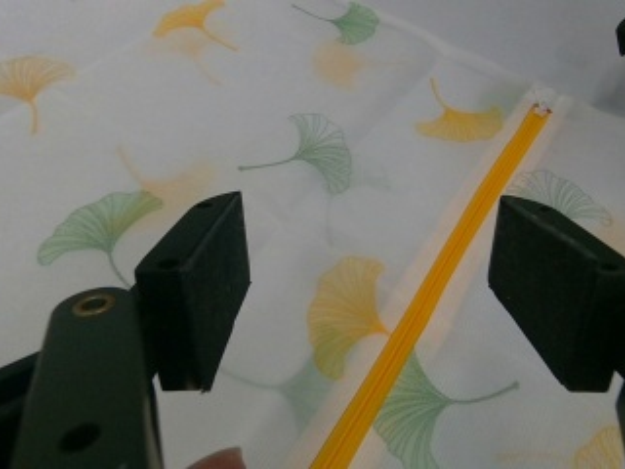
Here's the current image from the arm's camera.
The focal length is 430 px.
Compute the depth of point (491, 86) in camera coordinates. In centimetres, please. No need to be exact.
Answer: Measured from the camera, point (491, 86) is 27 centimetres away.
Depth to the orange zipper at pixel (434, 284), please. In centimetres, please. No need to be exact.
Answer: The orange zipper at pixel (434, 284) lies at roughly 19 centimetres from the camera.
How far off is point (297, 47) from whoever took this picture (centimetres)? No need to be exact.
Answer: Point (297, 47) lies at roughly 28 centimetres from the camera.
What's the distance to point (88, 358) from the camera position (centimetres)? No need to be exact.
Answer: The camera sees point (88, 358) at a depth of 6 centimetres.
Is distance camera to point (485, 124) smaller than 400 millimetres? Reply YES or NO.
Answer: YES
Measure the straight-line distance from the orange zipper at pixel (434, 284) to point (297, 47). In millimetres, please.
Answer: The Euclidean distance from the orange zipper at pixel (434, 284) to point (297, 47) measures 182 millimetres.
